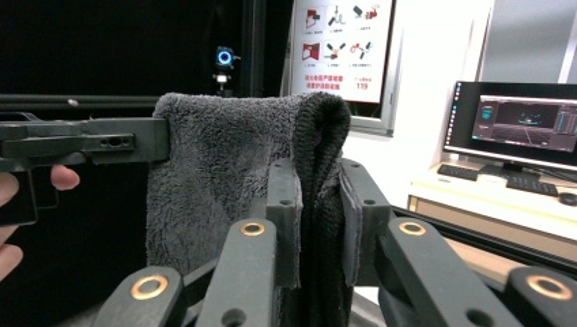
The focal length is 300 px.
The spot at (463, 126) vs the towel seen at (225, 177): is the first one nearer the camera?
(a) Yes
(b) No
(b) No
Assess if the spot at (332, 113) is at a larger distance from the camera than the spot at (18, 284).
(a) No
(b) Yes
(a) No
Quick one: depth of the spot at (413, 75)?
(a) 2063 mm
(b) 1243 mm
(b) 1243 mm
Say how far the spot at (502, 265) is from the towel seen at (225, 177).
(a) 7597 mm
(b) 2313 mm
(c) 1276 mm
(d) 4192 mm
(c) 1276 mm
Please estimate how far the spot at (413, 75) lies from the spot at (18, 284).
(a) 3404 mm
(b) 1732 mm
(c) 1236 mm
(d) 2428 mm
(b) 1732 mm
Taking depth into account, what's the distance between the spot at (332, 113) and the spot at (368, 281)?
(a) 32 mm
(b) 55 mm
(b) 55 mm
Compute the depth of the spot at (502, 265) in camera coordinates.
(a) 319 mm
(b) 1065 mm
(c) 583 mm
(b) 1065 mm
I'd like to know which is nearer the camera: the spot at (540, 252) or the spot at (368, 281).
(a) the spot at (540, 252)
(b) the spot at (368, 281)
(b) the spot at (368, 281)
